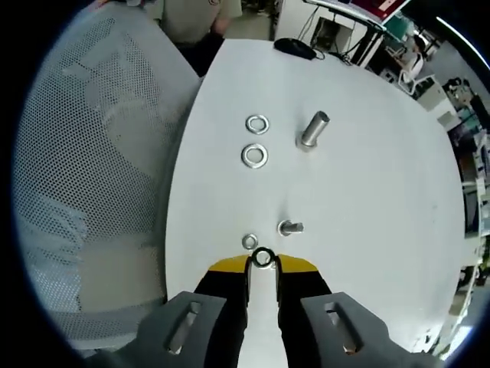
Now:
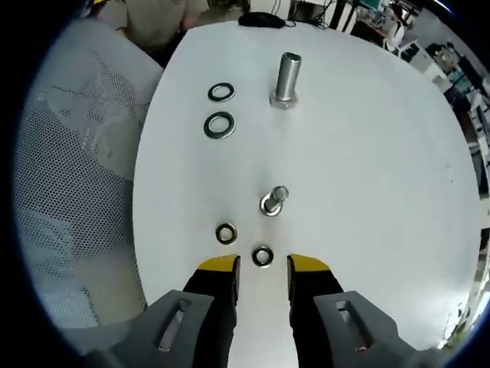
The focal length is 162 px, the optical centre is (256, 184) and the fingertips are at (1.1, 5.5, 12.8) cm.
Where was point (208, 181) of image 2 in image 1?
[240, 201]
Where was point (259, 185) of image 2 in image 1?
[280, 212]
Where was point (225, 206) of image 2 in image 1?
[251, 223]
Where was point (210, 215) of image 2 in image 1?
[239, 228]
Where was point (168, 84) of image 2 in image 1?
[207, 101]
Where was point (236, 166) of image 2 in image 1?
[264, 194]
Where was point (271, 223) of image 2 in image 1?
[284, 240]
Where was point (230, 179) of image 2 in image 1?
[258, 203]
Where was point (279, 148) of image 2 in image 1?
[297, 184]
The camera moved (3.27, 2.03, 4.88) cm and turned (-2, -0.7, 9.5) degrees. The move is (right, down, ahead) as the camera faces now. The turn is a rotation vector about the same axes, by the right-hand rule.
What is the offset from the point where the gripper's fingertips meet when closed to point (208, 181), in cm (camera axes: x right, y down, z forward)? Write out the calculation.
In image 1: (240, 201)
Lens distortion: small
Corrected for the turn = (240, 201) rotated by (2, 0.7, -9.5) degrees = (245, 198)
Disparity in x = 245 - 208 = 37 px
Pixels from centre = 245 - 256 = -11 px
Depth = (focal length * move right - pixels from centre * move ahead) / disparity = (162 * 3.27 - (-11) * 4.88) / 37 = (529.74 - (-53.68)) / 37 = 583.42 / 37 = 15.8 cm
Right of the camera = (x - centre x) * depth / focal length = (208 - 256) * 15.8 / 162 = -4.7 cm
Down from the camera = (y - centre y) * depth / focal length = (181 - 184) * 15.8 / 162 = -0.3 cm
From the fingertips = (right, down, depth) - fingertips = (-4.7, -0.3, 15.8) - (1.1, 5.5, 12.8) = (-5.8, -5.8, 3.0) cm
Between the fingers? no
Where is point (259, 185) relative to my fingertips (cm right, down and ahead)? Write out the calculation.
In image 1: (280, 212)
Lens distortion: small
Corrected for the turn = (280, 212) rotated by (2, 0.7, -9.5) degrees = (286, 202)
Disparity in x = 286 - 259 = 27 px
Pixels from centre = 286 - 256 = 30 px
Depth = (focal length * move right - pixels from centre * move ahead) / disparity = (162 * 3.27 - 30 * 4.88) / 27 = (529.74 - 146.4) / 27 = 383.34 / 27 = 14.2 cm
Right of the camera = (x - centre x) * depth / focal length = (259 - 256) * 14.2 / 162 = 0.3 cm
Down from the camera = (y - centre y) * depth / focal length = (185 - 184) * 14.2 / 162 = 0.1 cm
From the fingertips = (right, down, depth) - fingertips = (0.3, 0.1, 14.2) - (1.1, 5.5, 12.8) = (-0.8, -5.4, 1.4) cm
Between the fingers? no
